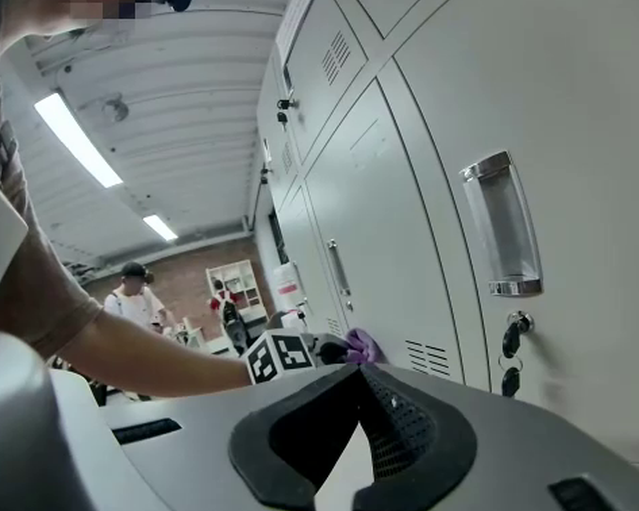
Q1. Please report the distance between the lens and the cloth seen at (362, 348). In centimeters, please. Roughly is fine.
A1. 34

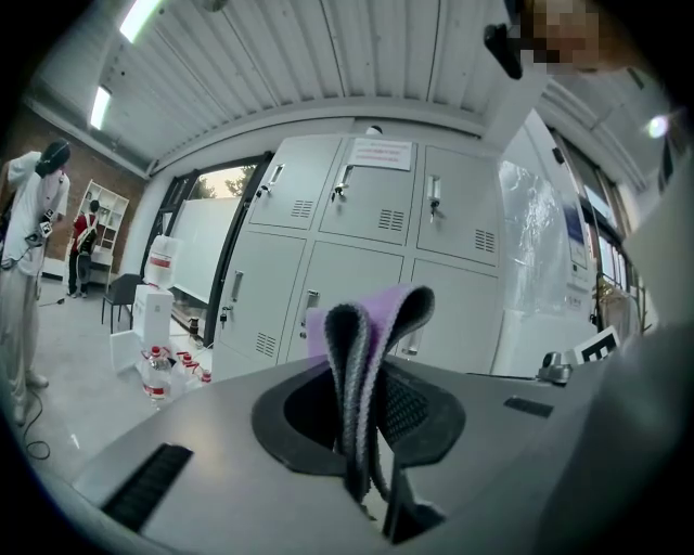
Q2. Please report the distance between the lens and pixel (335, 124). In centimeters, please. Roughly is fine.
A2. 114

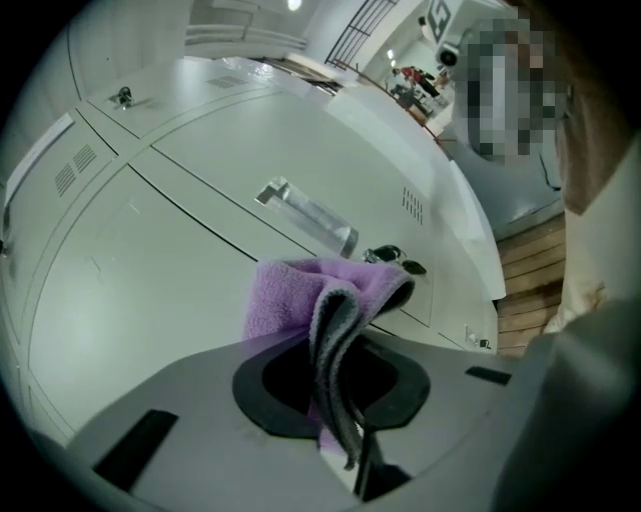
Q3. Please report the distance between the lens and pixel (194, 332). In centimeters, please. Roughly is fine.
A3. 7

